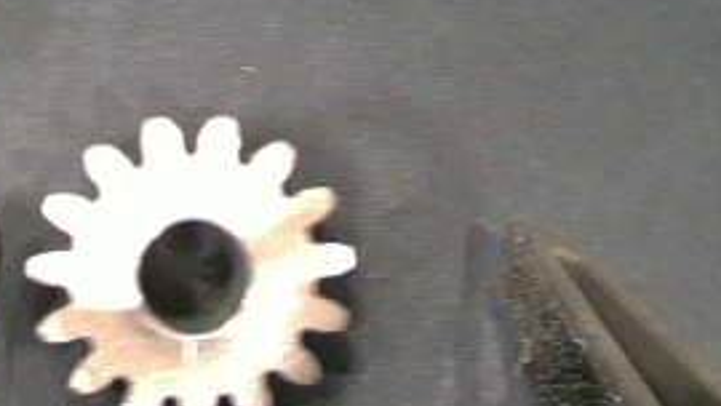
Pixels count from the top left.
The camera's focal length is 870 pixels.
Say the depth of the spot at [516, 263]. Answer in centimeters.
13
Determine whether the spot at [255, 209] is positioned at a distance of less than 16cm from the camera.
yes
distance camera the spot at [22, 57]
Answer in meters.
0.13
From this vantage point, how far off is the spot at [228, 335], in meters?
0.11
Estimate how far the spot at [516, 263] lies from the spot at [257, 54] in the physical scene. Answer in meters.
0.05
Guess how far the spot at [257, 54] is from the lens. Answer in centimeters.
14
